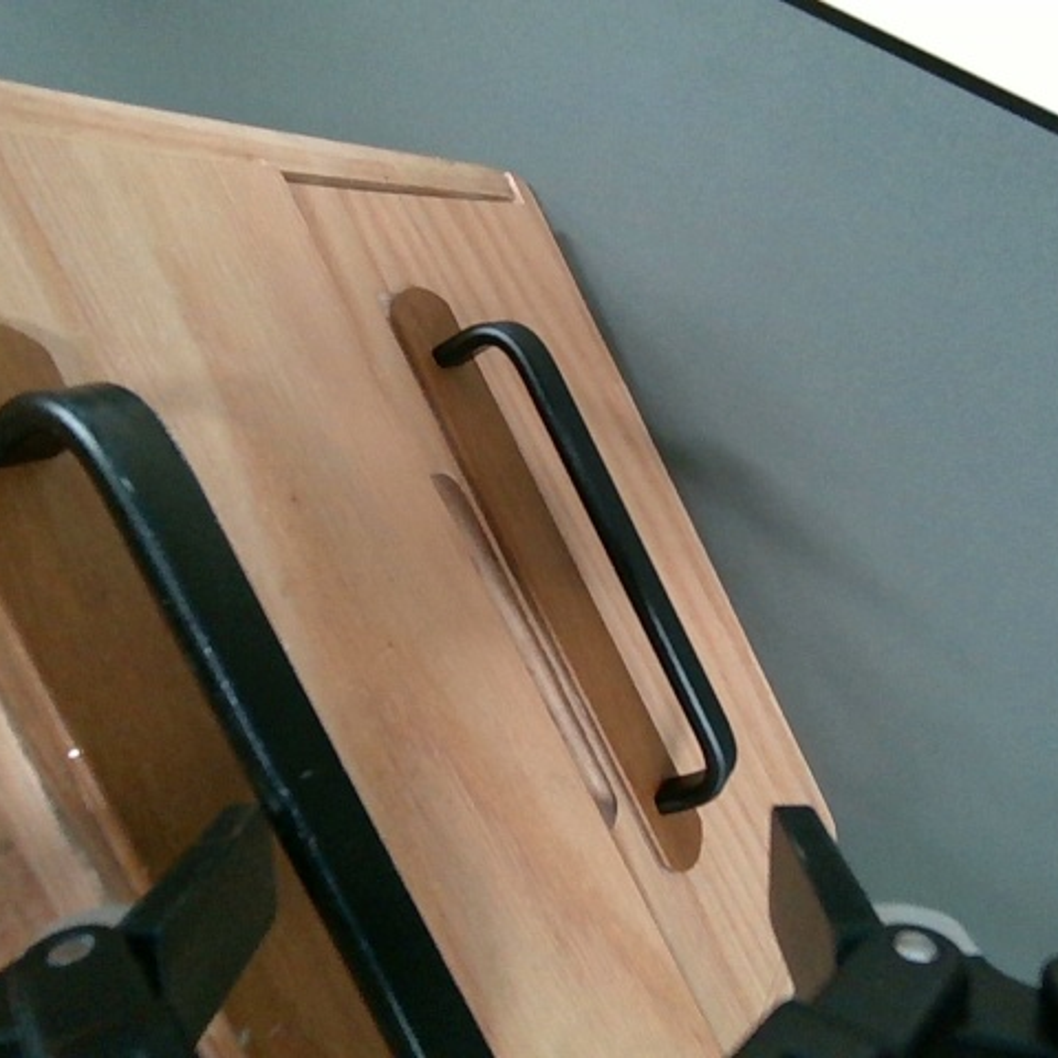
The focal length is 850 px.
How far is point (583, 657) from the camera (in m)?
0.271
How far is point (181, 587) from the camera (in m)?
0.128
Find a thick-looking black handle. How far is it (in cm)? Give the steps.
Pixel: (144, 479)
Opposite edges: (36, 393), (470, 1012)
Size in the image = sqrt((470 - 36)^2 + (1012 - 393)^2) = 756 px
Actual size: about 12.1 cm
Distance = focal length * actual size / size in the image = 850 * 12.1 / 756 = 13.6 cm
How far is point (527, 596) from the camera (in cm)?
26.0
